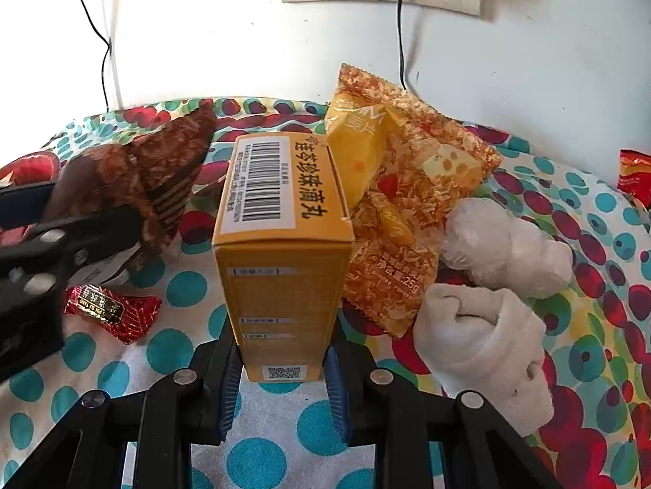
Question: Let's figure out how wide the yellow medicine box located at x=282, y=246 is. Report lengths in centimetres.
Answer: 2.9

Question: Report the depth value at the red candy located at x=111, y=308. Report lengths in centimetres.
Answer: 14.0

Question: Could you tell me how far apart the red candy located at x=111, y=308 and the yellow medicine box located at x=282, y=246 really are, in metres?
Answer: 0.123

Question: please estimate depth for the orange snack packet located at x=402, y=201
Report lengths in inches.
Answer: 6.0

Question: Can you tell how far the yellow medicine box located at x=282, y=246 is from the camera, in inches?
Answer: 2.4

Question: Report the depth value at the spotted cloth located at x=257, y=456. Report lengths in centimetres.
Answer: 10.3

